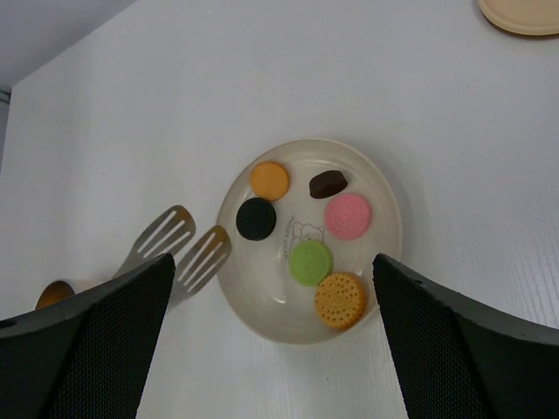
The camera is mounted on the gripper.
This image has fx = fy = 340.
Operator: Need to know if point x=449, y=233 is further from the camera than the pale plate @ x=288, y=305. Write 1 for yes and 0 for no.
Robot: 0
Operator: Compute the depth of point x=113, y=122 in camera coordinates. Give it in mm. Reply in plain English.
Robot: Point x=113, y=122 has a depth from the camera of 562 millimeters.
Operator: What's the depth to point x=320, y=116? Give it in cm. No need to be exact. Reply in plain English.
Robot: Seen from the camera, point x=320, y=116 lies at a depth of 37 centimeters.
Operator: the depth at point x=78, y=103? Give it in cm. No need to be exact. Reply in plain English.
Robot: From the viewpoint of this photo, point x=78, y=103 is 63 centimeters away.
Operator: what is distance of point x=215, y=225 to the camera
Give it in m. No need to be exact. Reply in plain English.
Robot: The distance from the camera to point x=215, y=225 is 0.37 meters.
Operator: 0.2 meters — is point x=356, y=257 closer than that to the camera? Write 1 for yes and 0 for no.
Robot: 0
